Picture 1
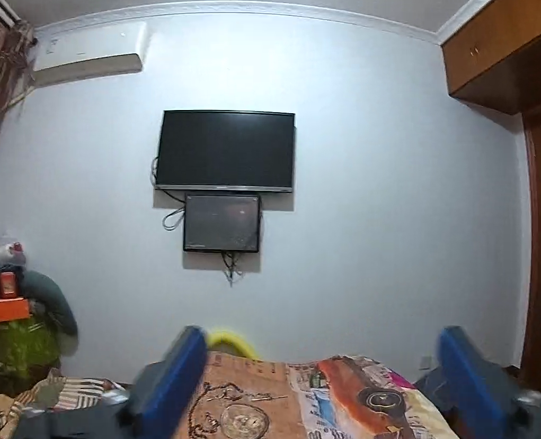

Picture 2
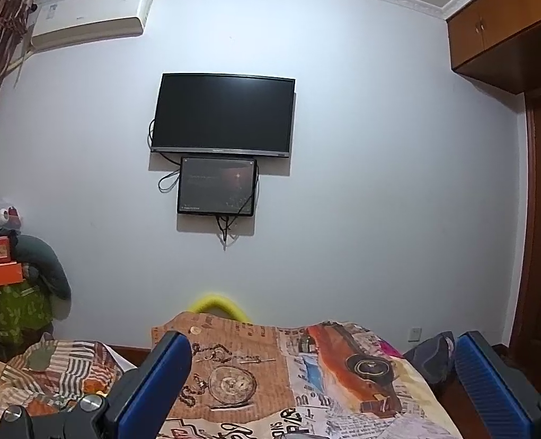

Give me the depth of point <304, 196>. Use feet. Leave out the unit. 5.6
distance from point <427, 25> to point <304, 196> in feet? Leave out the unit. 4.9
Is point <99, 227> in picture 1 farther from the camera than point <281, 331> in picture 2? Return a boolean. True
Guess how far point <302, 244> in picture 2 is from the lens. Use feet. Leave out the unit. 5.7
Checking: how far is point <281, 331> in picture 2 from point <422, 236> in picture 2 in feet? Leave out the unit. 3.7
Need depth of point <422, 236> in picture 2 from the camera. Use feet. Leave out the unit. 5.8
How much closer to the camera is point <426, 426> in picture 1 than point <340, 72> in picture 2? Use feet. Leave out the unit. 3.4
